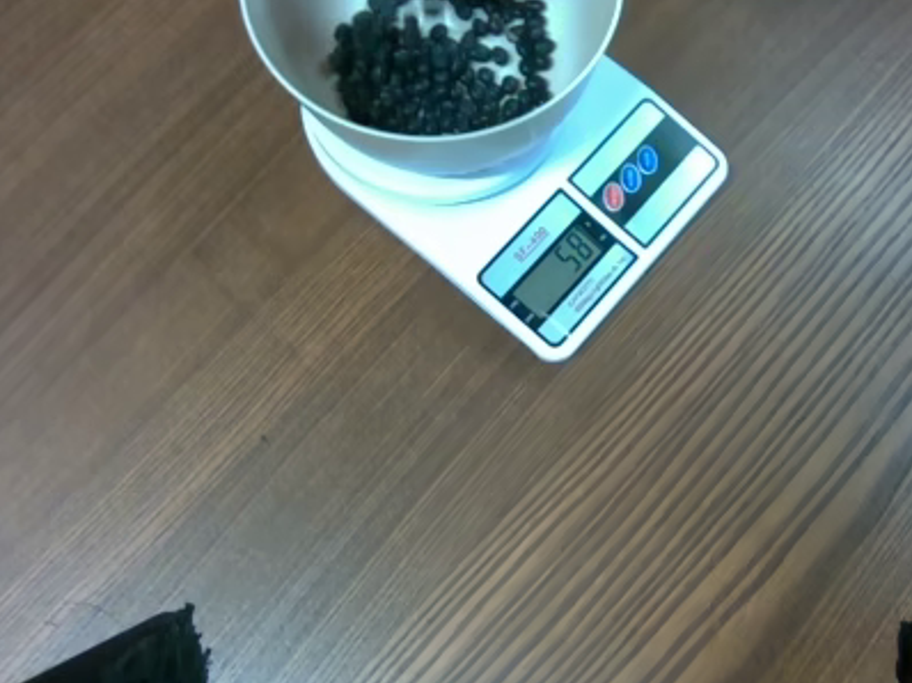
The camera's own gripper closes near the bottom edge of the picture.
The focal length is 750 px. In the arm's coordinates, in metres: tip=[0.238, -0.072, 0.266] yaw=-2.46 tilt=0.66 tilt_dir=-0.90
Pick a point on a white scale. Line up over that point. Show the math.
White scale: at (546, 232)
Where the gripper would land: (554, 577)
Error right in the picture ≈ -0.007 m
Error up in the picture ≈ 0.173 m
Picture right, in the arm's axes = (cos(yaw), sin(yaw)) = (cos(-2.46), sin(-2.46)) = (-0.777, -0.630)
Picture up, in the arm's axes = (-sin(yaw), cos(yaw)) = (0.630, -0.777)
Move = error right × picture right + error up × picture up = -0.007 × (-0.777, -0.630) + 0.173 × (0.630, -0.777) = (0.114, -0.130) m
New position = tip + move = (0.238, -0.072) + (0.114, -0.130) = (0.352, -0.202) m
Length of the move = √(0.114² + (-0.130)²) = 0.173 m
Already lined up (within 0.02 m)? 0.173 ≥ 0.02, so no
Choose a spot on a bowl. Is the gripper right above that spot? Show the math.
Bowl: at (434, 154)
Where the gripper would land: (554, 577)
Error right in the picture ≈ -0.055 m
Error up in the picture ≈ 0.178 m
Picture right, in the arm's axes = (cos(yaw), sin(yaw)) = (cos(-2.46), sin(-2.46)) = (-0.777, -0.630)
Picture up, in the arm's axes = (-sin(yaw), cos(yaw)) = (0.630, -0.777)
Move = error right × picture right + error up × picture up = -0.055 × (-0.777, -0.630) + 0.178 × (0.630, -0.777) = (0.155, -0.104) m
New position = tip + move = (0.238, -0.072) + (0.155, -0.104) = (0.393, -0.176) m
Length of the move = √(0.155² + (-0.104)²) = 0.187 m
Lined up (within 0.02 m)? 0.187 ≥ 0.02, so no
